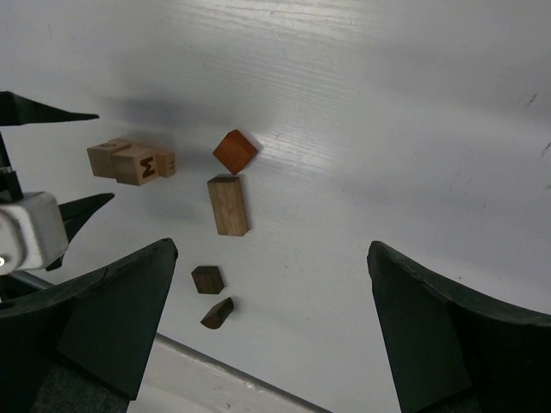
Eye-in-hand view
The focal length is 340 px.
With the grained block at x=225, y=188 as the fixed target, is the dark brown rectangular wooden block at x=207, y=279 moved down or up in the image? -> Up
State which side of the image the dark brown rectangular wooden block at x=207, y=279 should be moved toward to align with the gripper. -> Right
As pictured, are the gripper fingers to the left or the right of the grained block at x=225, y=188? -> Right
